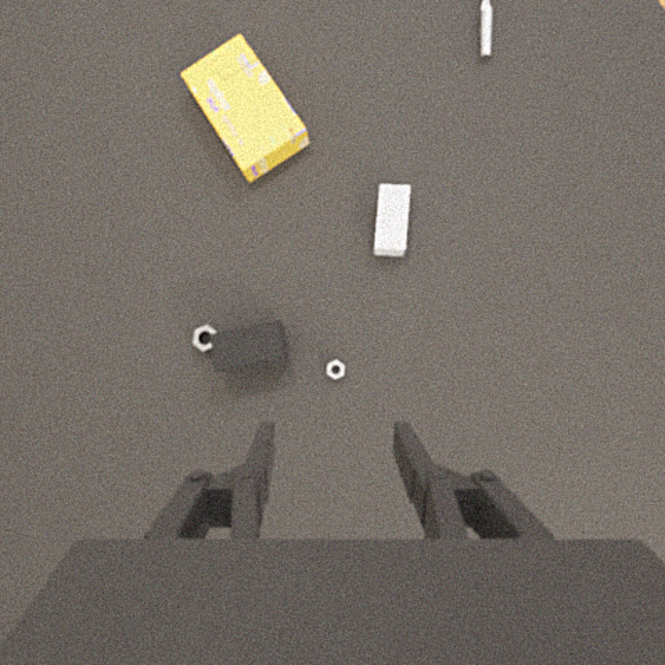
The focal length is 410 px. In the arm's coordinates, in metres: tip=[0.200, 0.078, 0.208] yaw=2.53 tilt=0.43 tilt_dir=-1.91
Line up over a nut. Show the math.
Nut: at (331, 366)
Spot straight below the gripper: (346, 412)
Offset right in the image ~ -0.011 m
Offset up in the image ~ 0.037 m
Image right, in the arm's axes = (cos(yaw), sin(yaw)) = (cos(2.53), sin(2.53)) = (-0.819, 0.574)
Image up, in the arm's axes = (-sin(yaw), cos(yaw)) = (-0.574, -0.819)
Move = offset right * image right + offset up * image up = -0.011 * (-0.819, 0.574) + 0.037 * (-0.574, -0.819) = (-0.012, -0.037) m
Goal = tip + move = (0.200, 0.078) + (-0.012, -0.037) = (0.188, 0.041) m
Length of the move = sqrt((-0.012)**2 + (-0.037)**2) = 0.039 m
Already lined up (within 0.02 m)? 0.039 >= 0.02, so no
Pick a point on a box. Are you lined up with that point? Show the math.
Box: at (245, 108)
Spot straight below the gripper: (346, 412)
Offset right in the image ~ -0.083 m
Offset up in the image ~ 0.257 m
Image right, in the arm's axes = (cos(yaw), sin(yaw)) = (cos(2.53), sin(2.53)) = (-0.819, 0.574)
Image up, in the arm's axes = (-sin(yaw), cos(yaw)) = (-0.574, -0.819)
Move = offset right * image right + offset up * image up = -0.083 * (-0.819, 0.574) + 0.257 * (-0.574, -0.819) = (-0.080, -0.258) m
Goal = tip + move = (0.200, 0.078) + (-0.080, -0.258) = (0.120, -0.180) m
Length of the move = sqrt((-0.080)**2 + (-0.258)**2) = 0.270 m
Lined up (within 0.02 m)? 0.270 >= 0.02, so no
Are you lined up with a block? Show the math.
Block: at (250, 347)
Spot straight below the gripper: (346, 412)
Offset right in the image ~ -0.073 m
Offset up in the image ~ 0.052 m
Image right, in the arm's axes = (cos(yaw), sin(yaw)) = (cos(2.53), sin(2.53)) = (-0.819, 0.574)
Image up, in the arm's axes = (-sin(yaw), cos(yaw)) = (-0.574, -0.819)
Move = offset right * image right + offset up * image up = -0.073 * (-0.819, 0.574) + 0.052 * (-0.574, -0.819) = (0.030, -0.084) m
Goal = tip + move = (0.200, 0.078) + (0.030, -0.084) = (0.230, -0.006) m
Length of the move = sqrt(0.030**2 + (-0.084)**2) = 0.089 m
Lined up (within 0.02 m)? 0.089 >= 0.02, so no
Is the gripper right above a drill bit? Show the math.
Drill bit: at (485, 31)
Spot straight below the gripper: (346, 412)
Offset right in the image ~ 0.121 m
Offset up in the image ~ 0.319 m
Image right, in the arm's axes = (cos(yaw), sin(yaw)) = (cos(2.53), sin(2.53)) = (-0.819, 0.574)
Image up, in the arm's axes = (-sin(yaw), cos(yaw)) = (-0.574, -0.819)
Move = offset right * image right + offset up * image up = 0.121 * (-0.819, 0.574) + 0.319 * (-0.574, -0.819) = (-0.282, -0.192) m
Goal = tip + move = (0.200, 0.078) + (-0.282, -0.192) = (-0.082, -0.114) m
Length of the move = sqrt((-0.282)**2 + (-0.192)**2) = 0.341 m
Lined up (within 0.02 m)? 0.341 >= 0.02, so no
